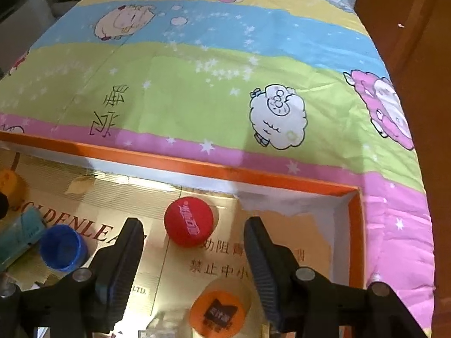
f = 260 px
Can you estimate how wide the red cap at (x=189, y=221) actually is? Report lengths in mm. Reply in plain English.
About 30 millimetres.

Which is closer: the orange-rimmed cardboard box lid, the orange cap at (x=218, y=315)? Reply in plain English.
the orange cap

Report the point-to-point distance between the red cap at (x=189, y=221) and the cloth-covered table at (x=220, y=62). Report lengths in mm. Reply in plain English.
Close to 169 millimetres.

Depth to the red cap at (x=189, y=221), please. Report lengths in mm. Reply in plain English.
Looks like 150 millimetres.

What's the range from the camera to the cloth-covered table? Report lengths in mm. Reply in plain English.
The camera is 252 millimetres from the cloth-covered table.

